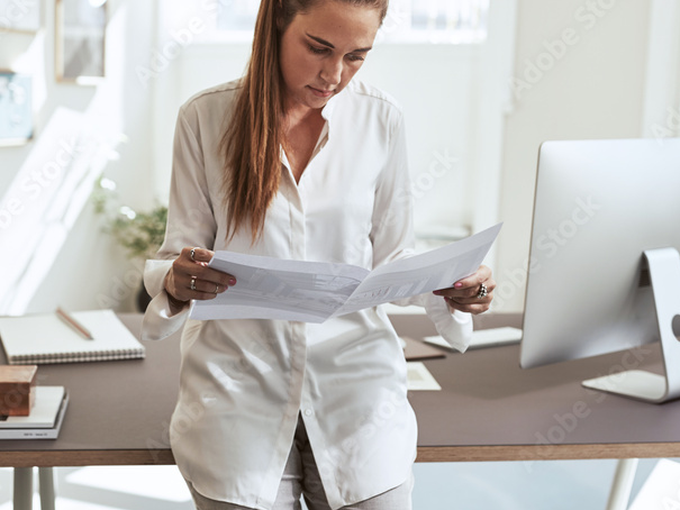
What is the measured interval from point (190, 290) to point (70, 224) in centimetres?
337

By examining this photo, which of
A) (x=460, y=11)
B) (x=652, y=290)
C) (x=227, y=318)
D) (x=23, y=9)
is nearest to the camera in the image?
(x=227, y=318)

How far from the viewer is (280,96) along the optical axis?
5.12 feet

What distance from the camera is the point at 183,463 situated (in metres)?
1.45

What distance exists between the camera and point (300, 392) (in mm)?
1483

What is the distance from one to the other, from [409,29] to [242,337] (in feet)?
12.3

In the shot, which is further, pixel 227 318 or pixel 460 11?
pixel 460 11

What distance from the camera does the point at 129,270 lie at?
16.5ft

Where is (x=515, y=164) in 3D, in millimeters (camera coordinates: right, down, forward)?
(822, -427, 4552)

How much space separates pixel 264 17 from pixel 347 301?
48 centimetres

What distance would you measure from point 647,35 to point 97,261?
279 cm

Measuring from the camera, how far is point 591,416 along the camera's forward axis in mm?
1722

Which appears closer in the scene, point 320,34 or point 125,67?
point 320,34

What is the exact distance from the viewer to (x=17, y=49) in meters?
4.04

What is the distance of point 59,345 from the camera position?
1.90 meters

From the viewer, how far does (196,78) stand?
536 cm

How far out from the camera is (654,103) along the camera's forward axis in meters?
4.09

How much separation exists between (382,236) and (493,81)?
307cm

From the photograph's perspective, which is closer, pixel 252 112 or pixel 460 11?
pixel 252 112

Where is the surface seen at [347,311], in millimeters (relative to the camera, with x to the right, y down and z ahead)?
(11, 84, 1414)

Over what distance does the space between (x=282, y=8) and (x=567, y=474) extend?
2403 millimetres

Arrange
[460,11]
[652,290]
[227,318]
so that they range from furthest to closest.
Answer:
[460,11] → [652,290] → [227,318]

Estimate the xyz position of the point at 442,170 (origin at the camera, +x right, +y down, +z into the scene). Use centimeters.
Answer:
(52, -43, 491)
